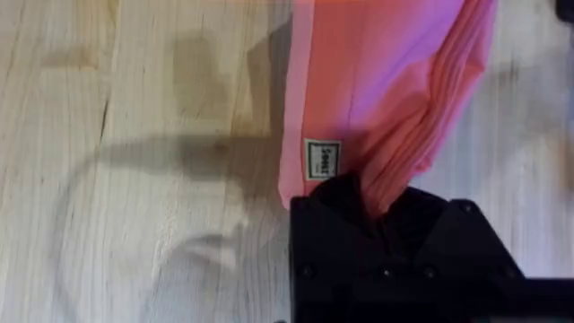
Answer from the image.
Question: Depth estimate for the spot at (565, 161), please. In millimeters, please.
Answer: 302 millimeters

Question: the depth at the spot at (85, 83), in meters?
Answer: 0.238 meters

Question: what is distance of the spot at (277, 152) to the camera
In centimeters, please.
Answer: 25.8 centimeters

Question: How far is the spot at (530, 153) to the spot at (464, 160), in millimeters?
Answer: 68 millimeters

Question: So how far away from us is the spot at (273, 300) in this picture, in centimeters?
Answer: 24.7 centimeters

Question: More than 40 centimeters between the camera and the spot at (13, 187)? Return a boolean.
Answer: false

